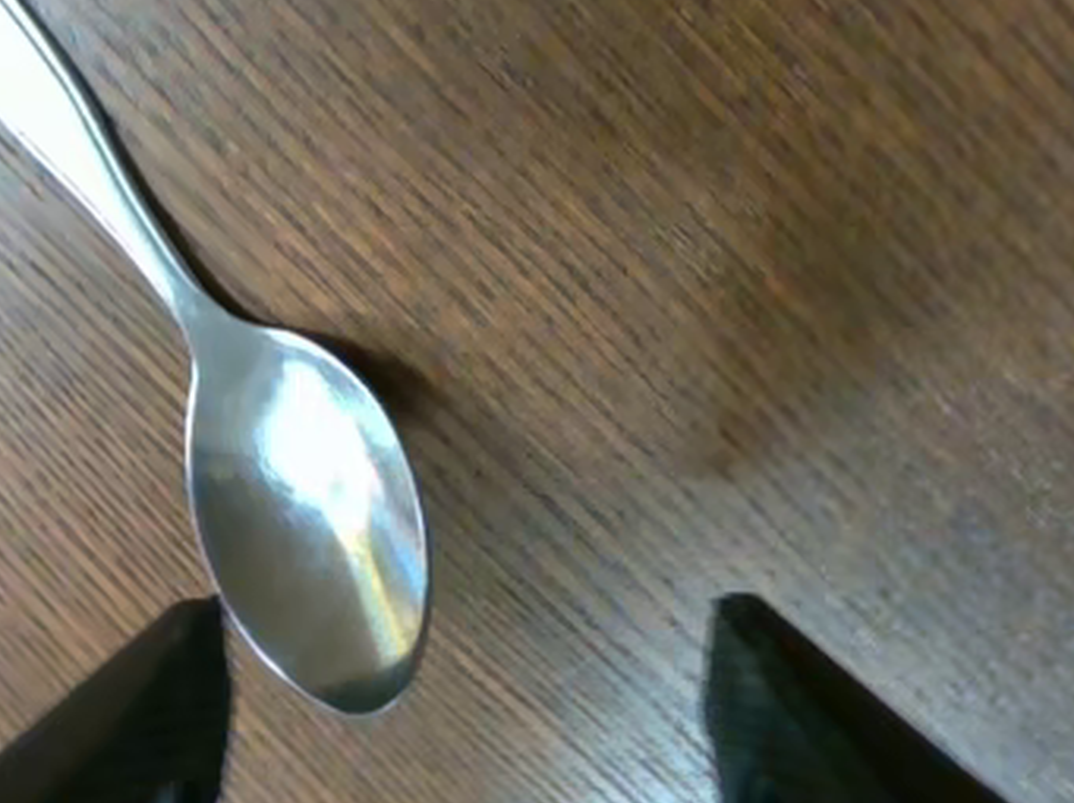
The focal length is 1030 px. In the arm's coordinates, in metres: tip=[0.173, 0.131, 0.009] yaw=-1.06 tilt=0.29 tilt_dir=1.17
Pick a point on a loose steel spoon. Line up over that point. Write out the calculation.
Loose steel spoon: at (307, 524)
Spot straight below the gripper: (502, 547)
Error right in the picture ≈ -0.022 m
Error up in the picture ≈ 0.001 m
Picture right, in the arm's axes = (cos(yaw), sin(yaw)) = (cos(-1.06), sin(-1.06)) = (0.489, -0.872)
Picture up, in the arm's axes = (-sin(yaw), cos(yaw)) = (0.872, 0.489)
Move = error right · picture right + error up · picture up = -0.022 · (0.489, -0.872) + 0.001 · (0.872, 0.489) = (-0.010, 0.020) m
Target = tip + move = (0.173, 0.131) + (-0.010, 0.020) = (0.163, 0.151) m
Length of the move = √((-0.010)² + 0.020²) = 0.022 m
Lined up to begin with (within 0.02 m)? 0.022 ≥ 0.02, so no
